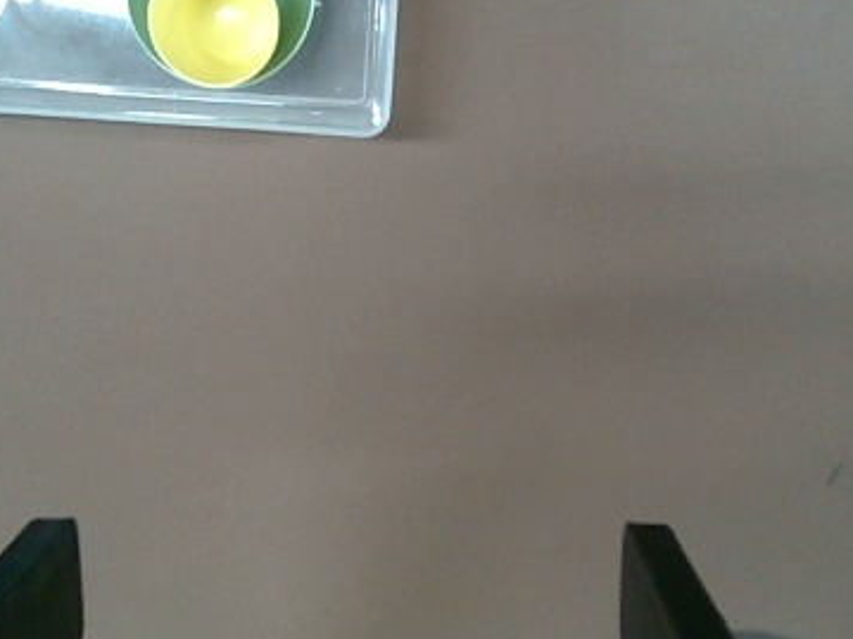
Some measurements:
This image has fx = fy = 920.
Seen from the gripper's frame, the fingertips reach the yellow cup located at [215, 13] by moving 0.106 meters to the left, 0.158 meters up and 0.401 meters forward.
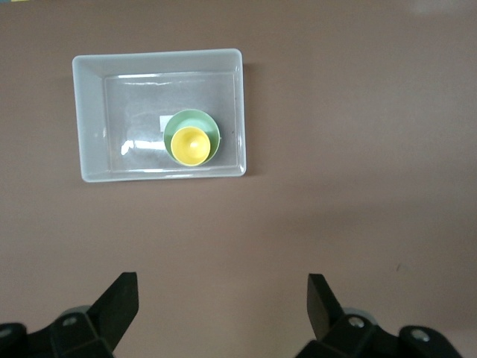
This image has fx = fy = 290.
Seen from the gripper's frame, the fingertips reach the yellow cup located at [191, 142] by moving 0.089 meters to the left, 0.105 meters up and 0.422 meters forward.
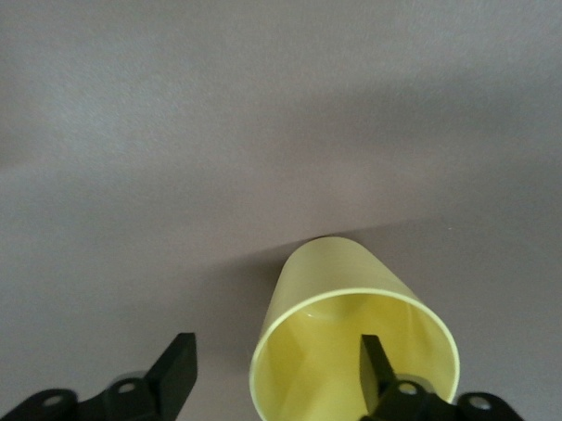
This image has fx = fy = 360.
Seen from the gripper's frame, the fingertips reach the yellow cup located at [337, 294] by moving 0.023 meters to the right, 0.044 meters up and 0.042 meters back.
